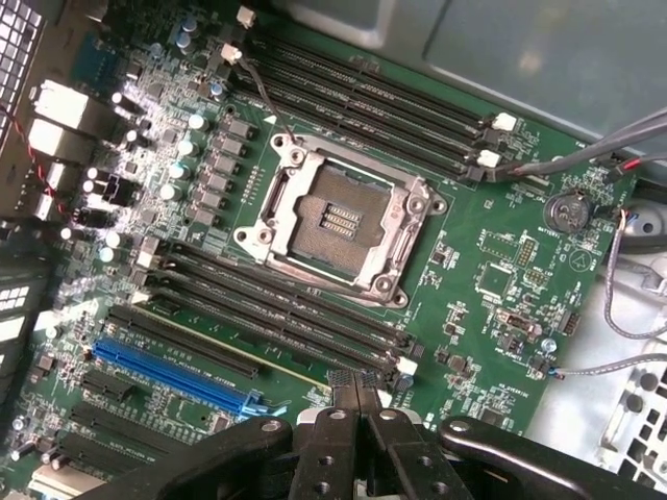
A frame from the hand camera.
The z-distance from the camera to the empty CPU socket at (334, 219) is 22.4cm.
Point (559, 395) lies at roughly 24.7cm from the camera.
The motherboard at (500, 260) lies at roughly 22.6cm from the camera.
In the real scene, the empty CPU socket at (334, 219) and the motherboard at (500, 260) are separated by 9.5cm, point to point.
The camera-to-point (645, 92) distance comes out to 16.7cm.
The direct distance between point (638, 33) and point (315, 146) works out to 14.2cm.
